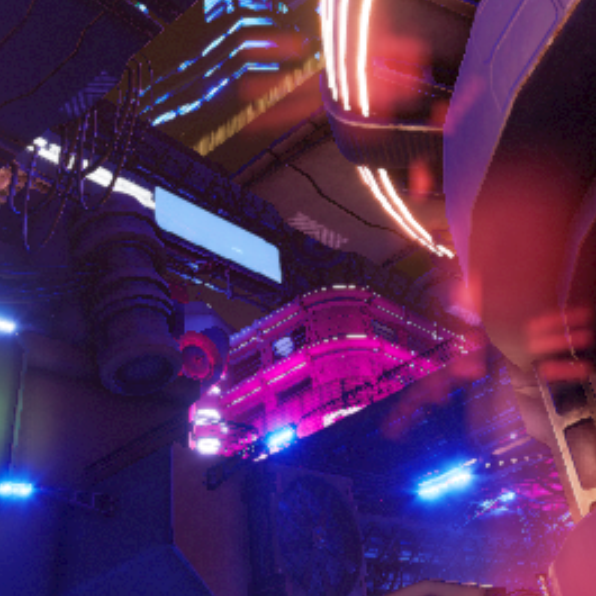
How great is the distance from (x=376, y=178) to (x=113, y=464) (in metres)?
22.5

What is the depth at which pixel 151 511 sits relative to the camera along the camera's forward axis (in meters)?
21.7

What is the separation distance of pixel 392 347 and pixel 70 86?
4782 cm

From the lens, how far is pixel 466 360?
1301 inches

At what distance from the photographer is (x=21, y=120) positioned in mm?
14303

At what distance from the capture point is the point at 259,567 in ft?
71.5

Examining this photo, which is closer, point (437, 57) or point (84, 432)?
point (437, 57)

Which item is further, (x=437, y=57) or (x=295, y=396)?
(x=295, y=396)

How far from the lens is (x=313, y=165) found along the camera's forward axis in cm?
1159

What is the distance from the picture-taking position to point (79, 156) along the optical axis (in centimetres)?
1341

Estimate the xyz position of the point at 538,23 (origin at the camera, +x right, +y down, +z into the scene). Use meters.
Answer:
(1.05, -1.20, 2.90)

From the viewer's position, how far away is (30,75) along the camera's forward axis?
529 inches

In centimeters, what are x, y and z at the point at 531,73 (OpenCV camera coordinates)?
(103, -100, 296)

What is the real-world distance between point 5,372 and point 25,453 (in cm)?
255

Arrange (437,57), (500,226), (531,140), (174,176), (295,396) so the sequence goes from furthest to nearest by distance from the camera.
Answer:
(174,176)
(295,396)
(437,57)
(500,226)
(531,140)

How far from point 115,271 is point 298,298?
33.5 m

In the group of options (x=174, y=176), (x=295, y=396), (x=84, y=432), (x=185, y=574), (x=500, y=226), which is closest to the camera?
(x=500, y=226)

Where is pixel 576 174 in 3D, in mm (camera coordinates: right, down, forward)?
(1417, -629, 3400)

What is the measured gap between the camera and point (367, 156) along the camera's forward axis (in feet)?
18.6

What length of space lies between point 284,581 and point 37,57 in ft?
49.6

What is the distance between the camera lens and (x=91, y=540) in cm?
2314

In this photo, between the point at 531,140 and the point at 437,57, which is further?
the point at 437,57

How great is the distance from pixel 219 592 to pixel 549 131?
19.9 metres
